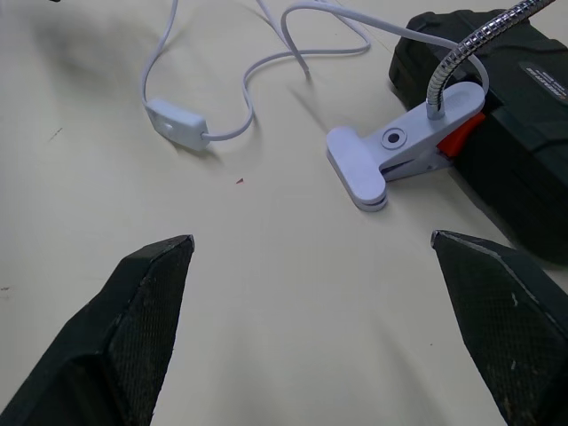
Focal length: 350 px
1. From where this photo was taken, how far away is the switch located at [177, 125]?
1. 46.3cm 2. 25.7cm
2
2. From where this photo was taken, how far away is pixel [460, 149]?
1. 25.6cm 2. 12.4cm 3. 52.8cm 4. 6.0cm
1
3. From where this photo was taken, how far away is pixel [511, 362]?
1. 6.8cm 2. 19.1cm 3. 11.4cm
1
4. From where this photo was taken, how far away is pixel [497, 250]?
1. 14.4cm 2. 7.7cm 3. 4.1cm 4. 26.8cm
2
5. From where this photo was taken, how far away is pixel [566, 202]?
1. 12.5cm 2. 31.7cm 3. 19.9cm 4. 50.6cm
3
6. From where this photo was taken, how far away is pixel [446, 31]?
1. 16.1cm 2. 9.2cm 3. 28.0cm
3
